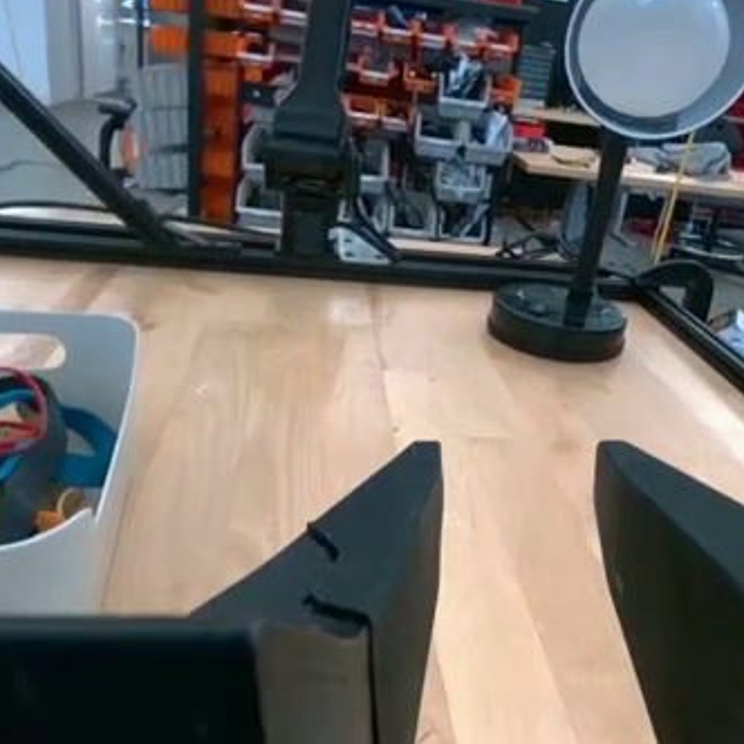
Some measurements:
- State the up/down offset of the desk lamp seen at [662, 50] from the gripper's pointing line in the tool frame.
A) down: 7 centimeters
B) up: 7 centimeters
- B)
- Distance the end effector must still advance to draw even with the desk lamp seen at [662, 50]?
A) 41 centimeters
B) 300 centimeters
C) 154 centimeters
D) 79 centimeters
- A)
- The desk lamp seen at [662, 50], left of the hand or right of it?
A) left
B) right
- B)
